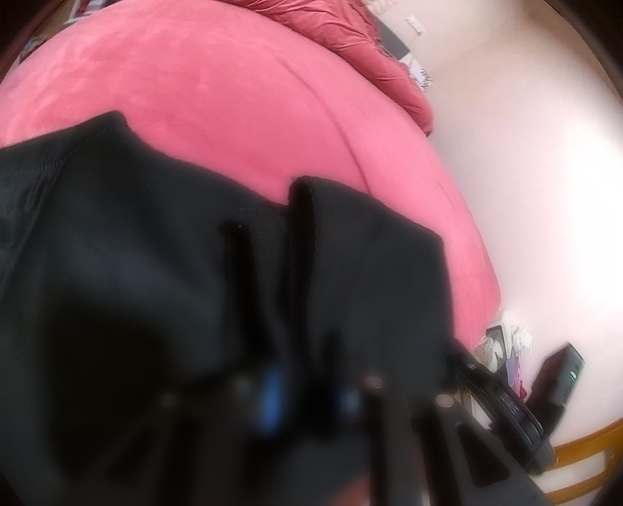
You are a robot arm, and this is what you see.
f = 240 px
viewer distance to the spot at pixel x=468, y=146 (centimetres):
148.3
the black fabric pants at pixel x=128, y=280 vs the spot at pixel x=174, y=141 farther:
spot at pixel x=174, y=141
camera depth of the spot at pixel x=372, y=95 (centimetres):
66.5
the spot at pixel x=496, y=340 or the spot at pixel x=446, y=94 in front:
spot at pixel x=496, y=340
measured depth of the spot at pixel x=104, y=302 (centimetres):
7.7
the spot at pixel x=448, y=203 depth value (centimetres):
66.4
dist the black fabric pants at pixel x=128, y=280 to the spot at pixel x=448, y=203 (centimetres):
82.4
